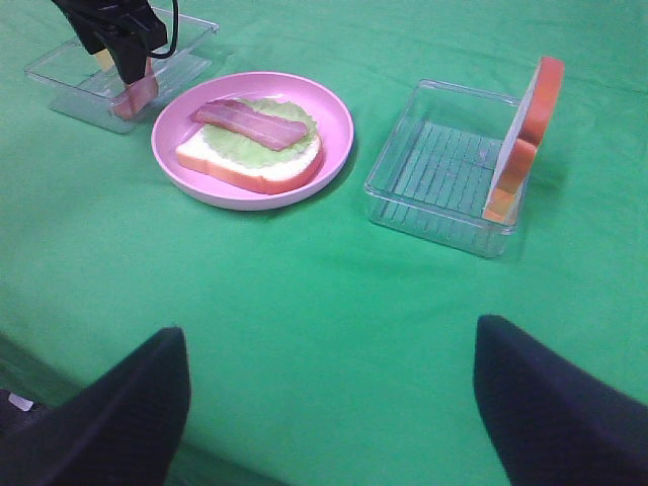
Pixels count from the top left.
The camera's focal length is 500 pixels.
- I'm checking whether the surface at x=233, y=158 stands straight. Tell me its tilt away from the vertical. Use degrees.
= 72
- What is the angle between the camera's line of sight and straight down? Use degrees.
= 39
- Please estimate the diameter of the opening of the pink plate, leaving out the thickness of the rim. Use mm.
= 199
